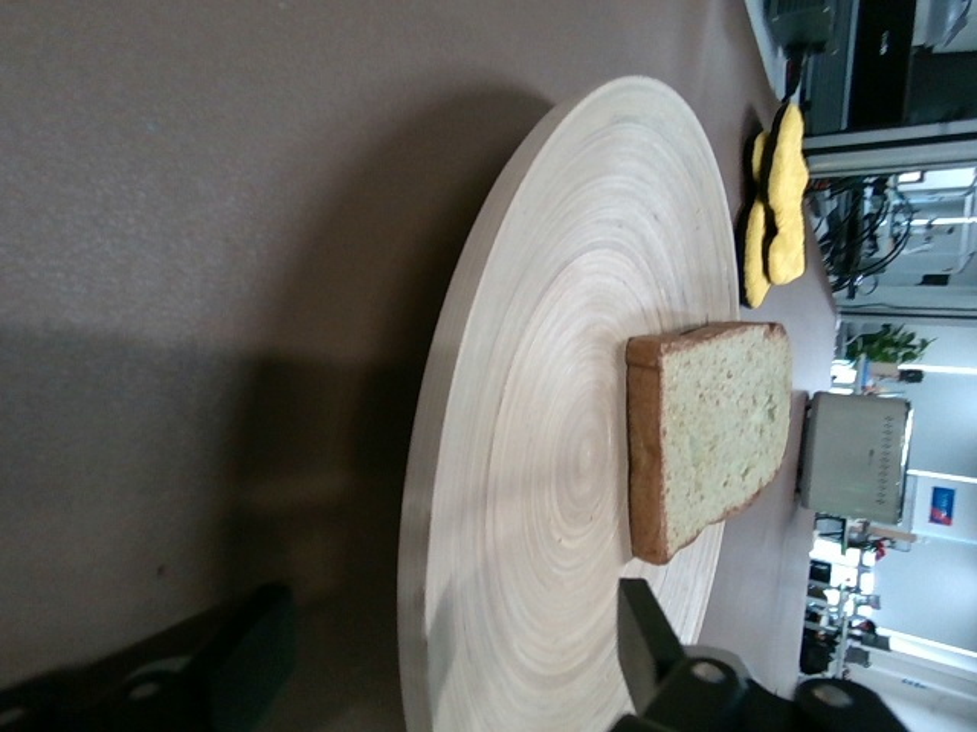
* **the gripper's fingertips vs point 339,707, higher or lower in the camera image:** higher
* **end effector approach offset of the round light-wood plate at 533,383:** 5.0 cm
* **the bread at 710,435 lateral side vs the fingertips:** right
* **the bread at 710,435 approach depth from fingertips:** 15.3 cm
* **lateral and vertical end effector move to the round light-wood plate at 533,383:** right by 2.4 cm and up by 5.4 cm
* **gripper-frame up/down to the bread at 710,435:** up by 1.5 cm
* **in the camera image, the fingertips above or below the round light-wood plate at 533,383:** below
